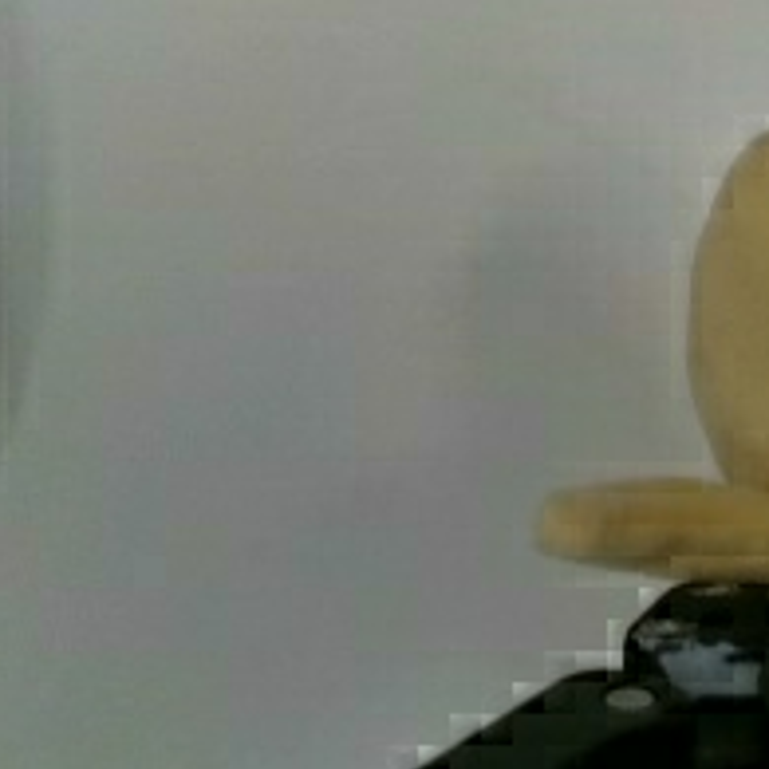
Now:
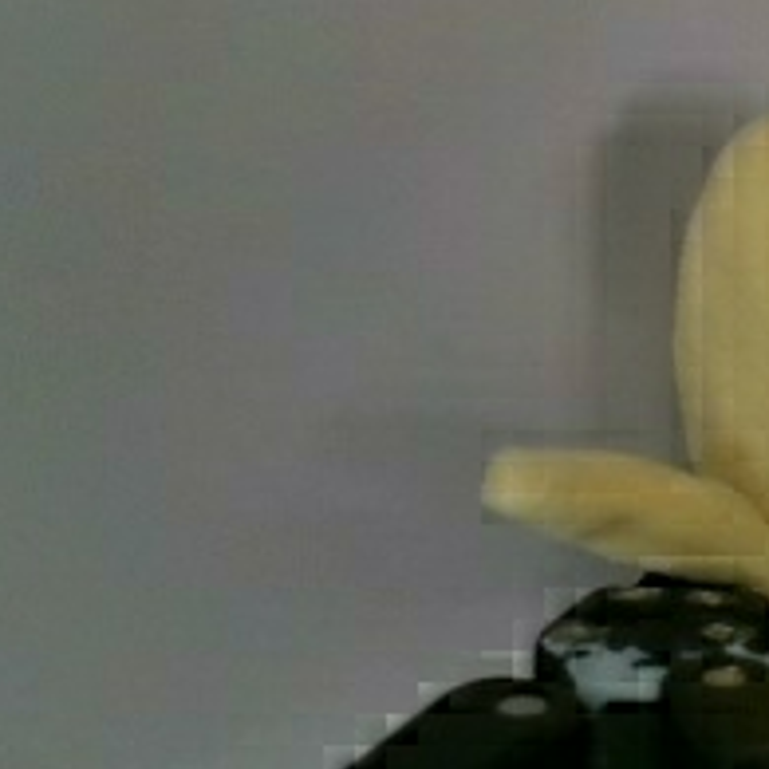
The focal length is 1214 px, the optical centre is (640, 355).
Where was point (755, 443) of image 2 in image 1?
moved
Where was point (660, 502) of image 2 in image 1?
moved
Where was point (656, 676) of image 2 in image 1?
on the gripper
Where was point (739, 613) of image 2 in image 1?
on the gripper
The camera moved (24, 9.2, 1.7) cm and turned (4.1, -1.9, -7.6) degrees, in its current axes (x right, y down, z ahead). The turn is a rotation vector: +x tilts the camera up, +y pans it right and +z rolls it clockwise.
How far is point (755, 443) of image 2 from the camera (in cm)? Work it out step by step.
Same point in image 1: it moved, so can't triangulate
Estimated depth ≈ 16.2 cm
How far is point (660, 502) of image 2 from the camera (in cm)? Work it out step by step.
Same point in image 1: it moved, so can't triangulate
Estimated depth ≈ 15.1 cm
